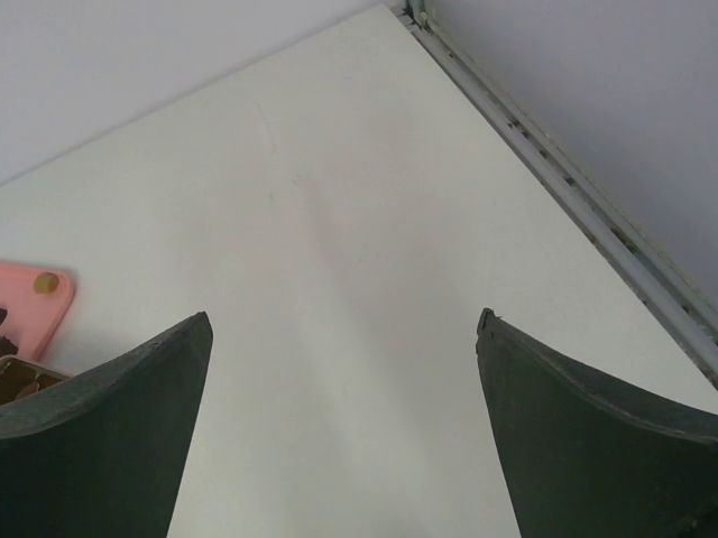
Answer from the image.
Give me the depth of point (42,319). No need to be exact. The estimated depth of point (42,319) from the camera is 522 mm.
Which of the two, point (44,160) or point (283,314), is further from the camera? In terms of distance to the camera, between point (44,160) and point (283,314) the larger belongs to point (44,160).
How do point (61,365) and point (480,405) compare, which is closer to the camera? Between point (61,365) and point (480,405), the one closer to the camera is point (480,405).
